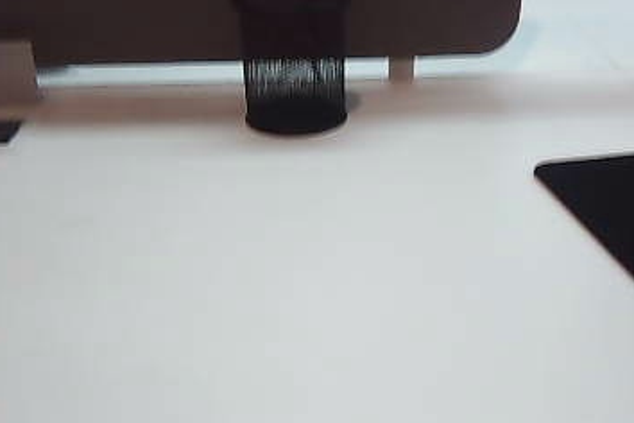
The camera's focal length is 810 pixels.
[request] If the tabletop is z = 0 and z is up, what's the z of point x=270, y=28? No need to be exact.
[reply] It's 80 mm up.
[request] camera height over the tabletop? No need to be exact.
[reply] It's 236 mm up.
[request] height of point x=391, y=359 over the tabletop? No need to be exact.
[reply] It's 0 mm up.
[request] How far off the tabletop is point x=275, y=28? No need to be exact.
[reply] Its height is 80 mm.
